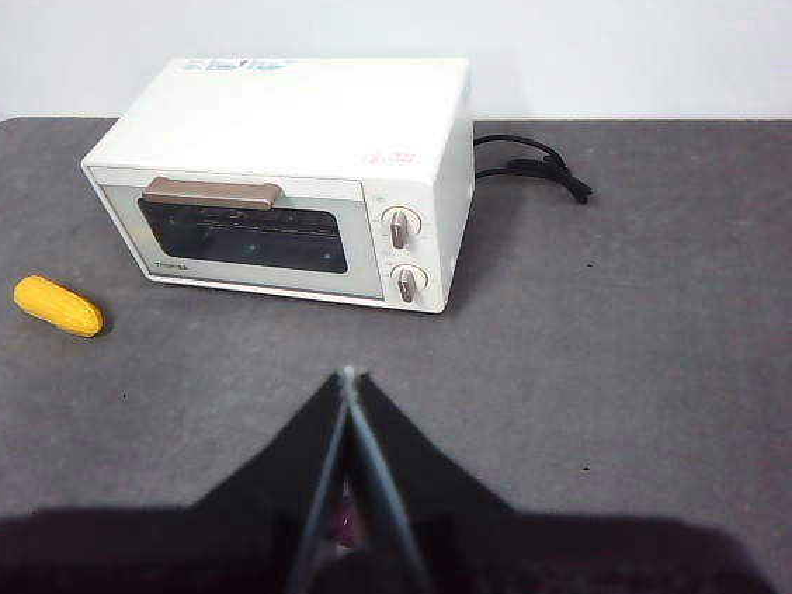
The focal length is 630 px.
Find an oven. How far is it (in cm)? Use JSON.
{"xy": [288, 183], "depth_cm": 57.9}
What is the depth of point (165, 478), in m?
0.606
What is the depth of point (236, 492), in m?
0.083
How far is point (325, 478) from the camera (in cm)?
9.0
